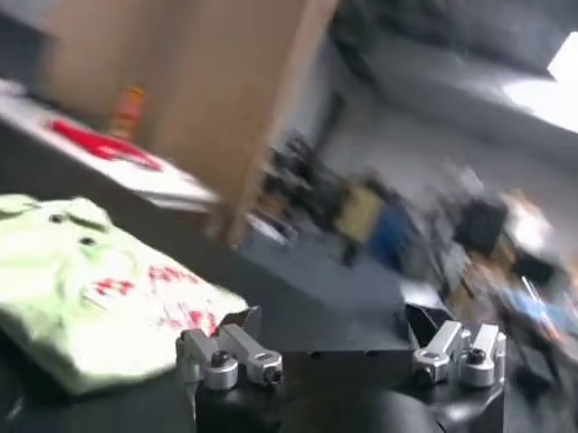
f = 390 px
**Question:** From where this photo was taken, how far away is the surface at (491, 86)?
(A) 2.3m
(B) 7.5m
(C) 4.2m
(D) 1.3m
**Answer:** C

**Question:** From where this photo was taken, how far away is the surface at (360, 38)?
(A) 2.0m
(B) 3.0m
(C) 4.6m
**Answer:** C

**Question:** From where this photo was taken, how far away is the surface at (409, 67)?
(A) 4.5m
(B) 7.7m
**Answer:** A

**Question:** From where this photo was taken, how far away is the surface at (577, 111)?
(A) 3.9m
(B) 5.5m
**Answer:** A

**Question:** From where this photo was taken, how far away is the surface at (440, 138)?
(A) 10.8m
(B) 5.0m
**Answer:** B

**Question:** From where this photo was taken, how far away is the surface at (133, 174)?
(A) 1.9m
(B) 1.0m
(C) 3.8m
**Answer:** B

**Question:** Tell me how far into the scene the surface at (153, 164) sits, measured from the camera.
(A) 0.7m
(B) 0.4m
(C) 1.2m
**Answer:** C

